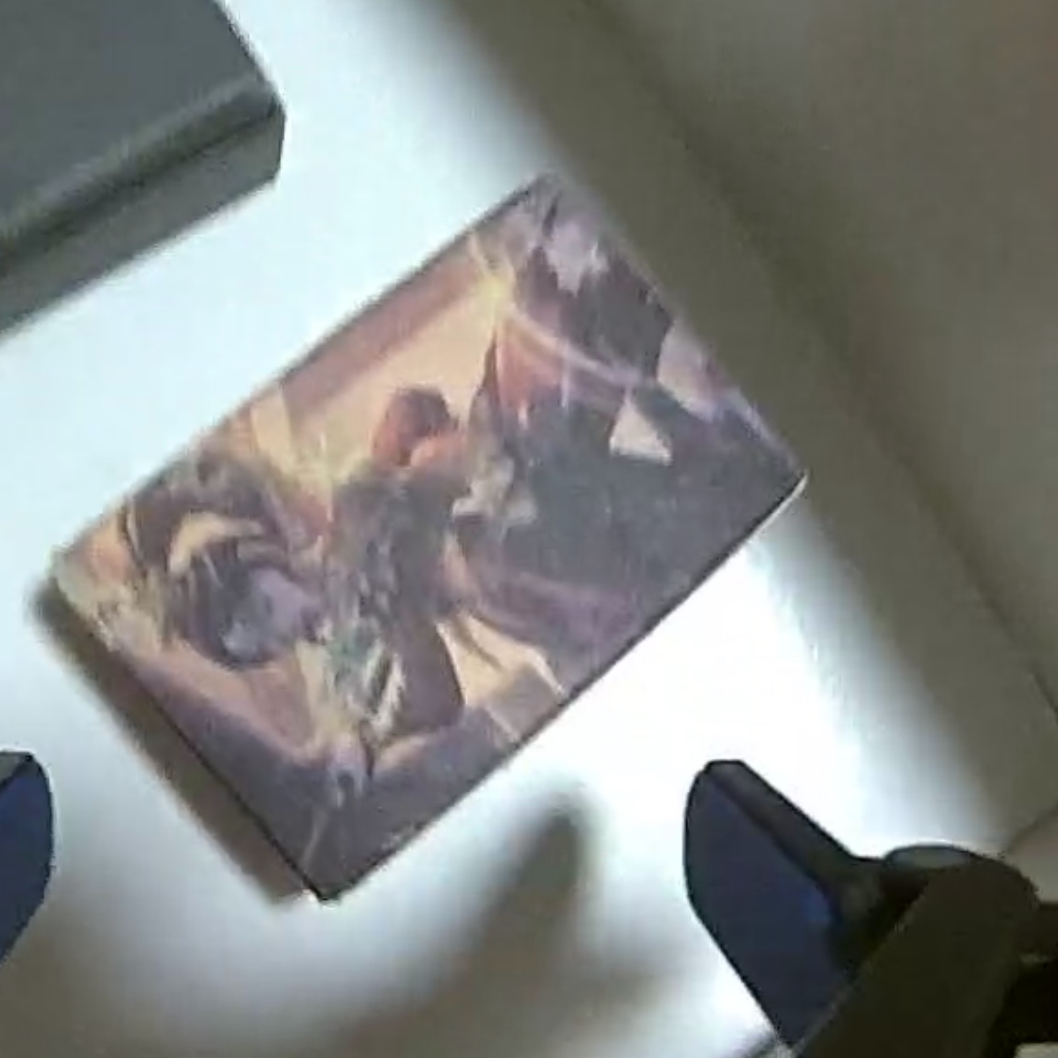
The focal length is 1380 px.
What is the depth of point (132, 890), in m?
0.185
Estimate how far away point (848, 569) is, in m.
0.202
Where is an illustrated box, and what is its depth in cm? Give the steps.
Pixel: (426, 517)
Opposite edges: (180, 742), (685, 321)
Size in pixels = √((685 − 180)² + (742 − 321)²) = 657 px
Actual size ≈ 8.7 cm
Distance = focal length × actual size ÷ size in pixels = 1380 × 8.7 ÷ 657 = 18.3 cm
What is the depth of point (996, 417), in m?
0.179
